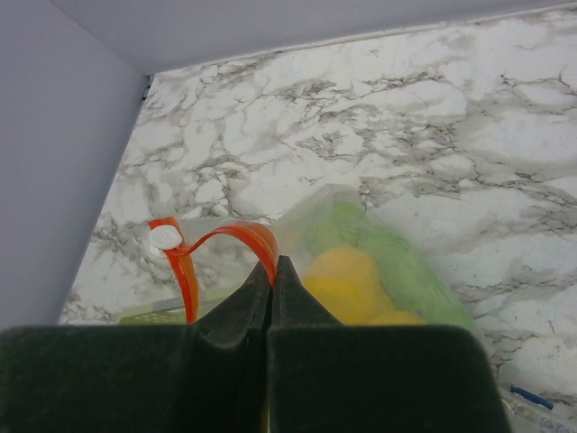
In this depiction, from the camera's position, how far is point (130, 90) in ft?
2.513

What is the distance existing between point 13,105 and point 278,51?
45.9 centimetres

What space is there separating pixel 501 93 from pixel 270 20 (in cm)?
34.9

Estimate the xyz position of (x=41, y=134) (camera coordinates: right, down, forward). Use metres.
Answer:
(-0.452, -0.152, 0.635)

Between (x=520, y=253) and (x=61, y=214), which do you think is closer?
(x=520, y=253)

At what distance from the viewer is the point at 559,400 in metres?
0.284

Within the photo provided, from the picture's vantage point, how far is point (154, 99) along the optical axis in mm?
716

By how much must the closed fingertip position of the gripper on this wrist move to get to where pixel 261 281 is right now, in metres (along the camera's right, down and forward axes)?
(-0.003, 0.000, -0.037)

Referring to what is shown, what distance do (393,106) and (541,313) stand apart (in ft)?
0.911

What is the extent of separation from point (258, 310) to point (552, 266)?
0.332 metres

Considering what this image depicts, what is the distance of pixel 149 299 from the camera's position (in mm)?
542

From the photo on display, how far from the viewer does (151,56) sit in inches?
28.04

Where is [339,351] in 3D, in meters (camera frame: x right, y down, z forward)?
(0.004, 0.012, 0.032)

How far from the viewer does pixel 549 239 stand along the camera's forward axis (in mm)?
321

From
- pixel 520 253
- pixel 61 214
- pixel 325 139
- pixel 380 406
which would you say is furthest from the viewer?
pixel 61 214

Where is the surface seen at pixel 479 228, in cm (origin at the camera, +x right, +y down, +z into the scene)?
(18.9, 1.0, 35.3)

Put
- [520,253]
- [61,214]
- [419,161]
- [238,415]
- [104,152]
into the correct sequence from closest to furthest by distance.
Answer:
1. [238,415]
2. [520,253]
3. [419,161]
4. [61,214]
5. [104,152]

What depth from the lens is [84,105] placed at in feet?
2.265

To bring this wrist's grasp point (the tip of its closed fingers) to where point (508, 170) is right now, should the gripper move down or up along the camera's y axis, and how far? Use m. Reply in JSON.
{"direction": "up", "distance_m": 0.069}

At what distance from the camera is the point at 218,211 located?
53.1cm

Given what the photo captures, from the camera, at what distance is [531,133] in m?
0.357

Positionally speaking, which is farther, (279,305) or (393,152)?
(393,152)

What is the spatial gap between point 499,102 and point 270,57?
362mm

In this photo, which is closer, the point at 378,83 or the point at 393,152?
the point at 393,152

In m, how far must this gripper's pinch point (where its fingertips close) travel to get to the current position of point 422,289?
0.261

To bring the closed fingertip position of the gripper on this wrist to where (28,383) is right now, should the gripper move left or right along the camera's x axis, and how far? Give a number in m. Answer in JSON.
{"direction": "left", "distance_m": 0.017}

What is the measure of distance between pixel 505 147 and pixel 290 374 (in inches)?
16.19
